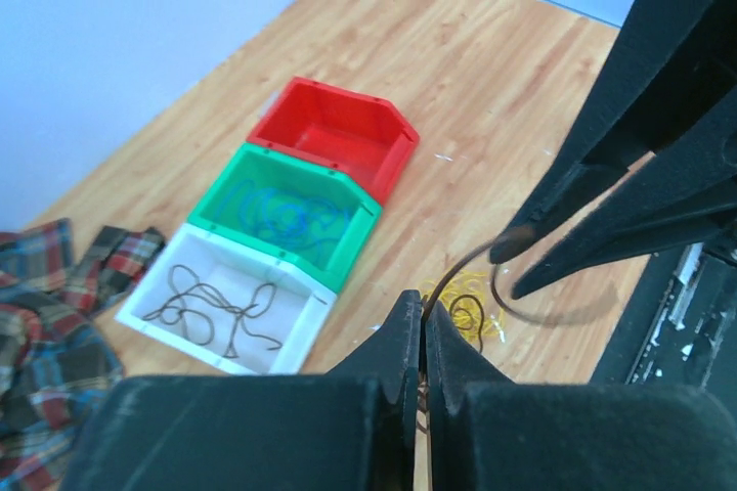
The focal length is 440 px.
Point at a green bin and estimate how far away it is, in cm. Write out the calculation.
Pixel: (352, 241)
Edge pixels: (220, 175), (364, 245)
Span in pixels = √((364 - 220)² + (245 - 175)²) = 160 px
Actual span ≈ 18.5 cm
Distance = focal length × actual span / span in pixels = 440 × 18.5 / 160 = 50.9 cm
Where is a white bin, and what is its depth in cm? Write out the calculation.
Pixel: (307, 321)
Edge pixels: (151, 268), (311, 343)
Span in pixels = √((311 - 151)² + (343 - 268)²) = 177 px
Actual span ≈ 18.4 cm
Distance = focal length × actual span / span in pixels = 440 × 18.4 / 177 = 45.7 cm
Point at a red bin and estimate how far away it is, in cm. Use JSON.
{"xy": [393, 160], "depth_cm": 55.8}
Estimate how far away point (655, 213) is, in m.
0.121
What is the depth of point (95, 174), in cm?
61.6
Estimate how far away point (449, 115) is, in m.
0.645
